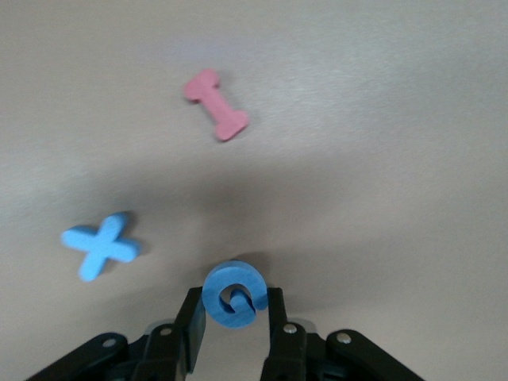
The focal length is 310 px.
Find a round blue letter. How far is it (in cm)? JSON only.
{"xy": [231, 295], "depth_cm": 15.1}
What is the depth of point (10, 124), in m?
0.152
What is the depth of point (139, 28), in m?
0.144
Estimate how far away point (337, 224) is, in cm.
15.6
